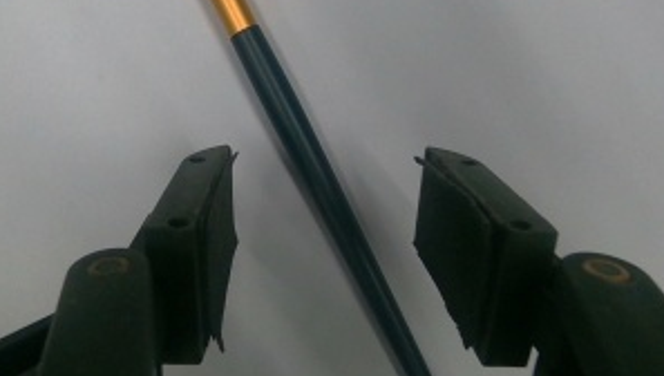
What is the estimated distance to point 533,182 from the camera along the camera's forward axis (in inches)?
5.07

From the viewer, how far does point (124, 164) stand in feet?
0.370

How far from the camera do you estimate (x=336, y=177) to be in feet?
0.393

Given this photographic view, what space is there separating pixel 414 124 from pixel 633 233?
65 mm

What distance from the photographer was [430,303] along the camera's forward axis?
0.128m

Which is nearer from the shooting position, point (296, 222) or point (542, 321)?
point (542, 321)

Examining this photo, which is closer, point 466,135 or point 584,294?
point 584,294

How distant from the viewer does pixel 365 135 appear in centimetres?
12.1

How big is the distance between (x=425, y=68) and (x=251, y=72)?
43 mm

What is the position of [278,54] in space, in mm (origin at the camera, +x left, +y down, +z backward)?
(13, -32, -115)

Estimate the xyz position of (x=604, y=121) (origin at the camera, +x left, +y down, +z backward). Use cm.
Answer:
(-6.9, -1.7, -13.0)

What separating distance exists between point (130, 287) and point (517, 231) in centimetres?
5.4

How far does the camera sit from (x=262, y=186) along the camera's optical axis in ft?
0.389

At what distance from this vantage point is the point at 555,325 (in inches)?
2.82

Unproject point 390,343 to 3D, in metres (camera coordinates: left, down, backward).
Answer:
(-0.014, 0.040, -0.128)

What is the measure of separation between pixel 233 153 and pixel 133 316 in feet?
0.205

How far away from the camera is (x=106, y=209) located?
0.113m

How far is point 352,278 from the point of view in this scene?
125 mm

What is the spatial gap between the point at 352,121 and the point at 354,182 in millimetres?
15

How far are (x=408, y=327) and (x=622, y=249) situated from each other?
6.0 cm

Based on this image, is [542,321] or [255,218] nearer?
[542,321]
